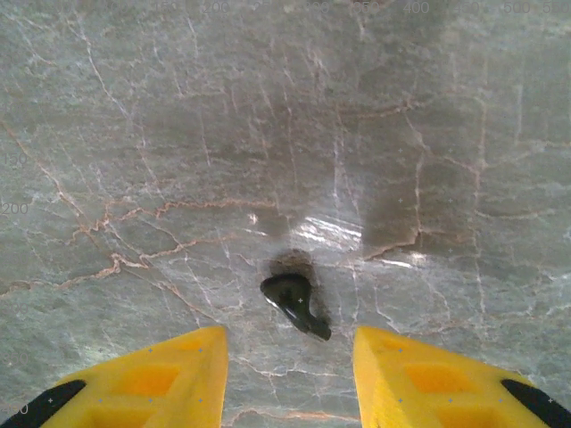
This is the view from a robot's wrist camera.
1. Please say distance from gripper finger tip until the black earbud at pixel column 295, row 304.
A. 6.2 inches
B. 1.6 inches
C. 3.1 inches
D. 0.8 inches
D.
